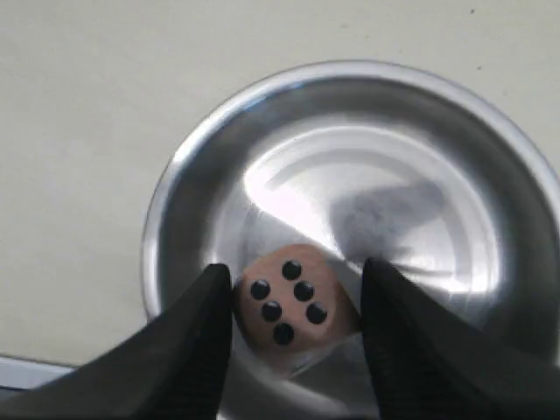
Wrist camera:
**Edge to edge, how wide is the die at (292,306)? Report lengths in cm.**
approximately 2.9cm

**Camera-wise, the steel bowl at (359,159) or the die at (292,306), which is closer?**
the die

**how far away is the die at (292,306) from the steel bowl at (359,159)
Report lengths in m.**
approximately 0.121m

